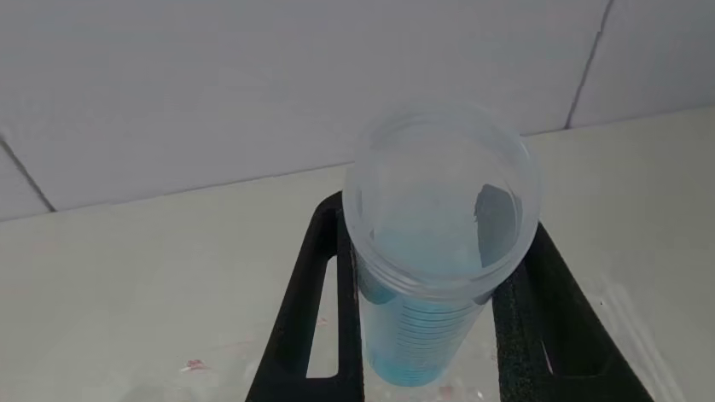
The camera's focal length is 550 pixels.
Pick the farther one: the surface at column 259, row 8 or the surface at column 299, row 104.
The surface at column 299, row 104.
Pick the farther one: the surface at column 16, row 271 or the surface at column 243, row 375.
The surface at column 16, row 271.
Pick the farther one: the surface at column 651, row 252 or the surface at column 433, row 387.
The surface at column 651, row 252.
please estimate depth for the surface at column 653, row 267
Roughly 366 mm.
